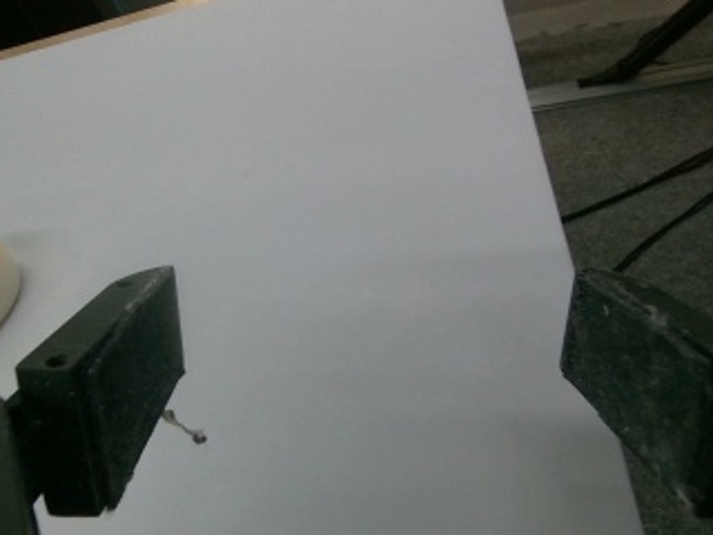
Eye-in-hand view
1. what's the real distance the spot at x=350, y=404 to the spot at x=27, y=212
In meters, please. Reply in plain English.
Going straight from the spot at x=350, y=404 to the spot at x=27, y=212 covers 0.224m.
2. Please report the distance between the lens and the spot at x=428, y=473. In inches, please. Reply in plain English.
The spot at x=428, y=473 is at a depth of 4.8in.
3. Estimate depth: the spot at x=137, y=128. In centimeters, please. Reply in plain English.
The depth of the spot at x=137, y=128 is 28.3cm.
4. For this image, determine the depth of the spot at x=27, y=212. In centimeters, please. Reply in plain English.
The camera sees the spot at x=27, y=212 at a depth of 25.6cm.
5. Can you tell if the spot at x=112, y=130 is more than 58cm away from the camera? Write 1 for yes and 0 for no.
0
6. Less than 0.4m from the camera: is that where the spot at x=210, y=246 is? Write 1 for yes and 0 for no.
1
